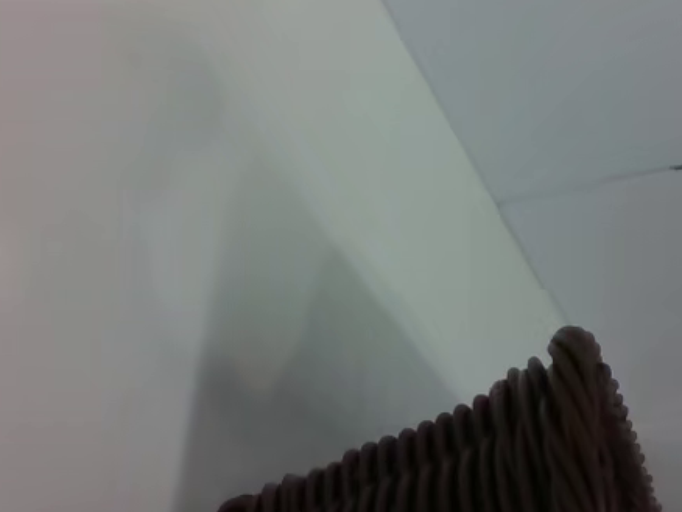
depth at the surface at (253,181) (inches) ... 12
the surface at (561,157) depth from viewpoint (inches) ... 22
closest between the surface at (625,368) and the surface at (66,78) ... surface at (66,78)
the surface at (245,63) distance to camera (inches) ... 13
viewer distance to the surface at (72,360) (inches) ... 8
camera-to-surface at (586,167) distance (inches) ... 22
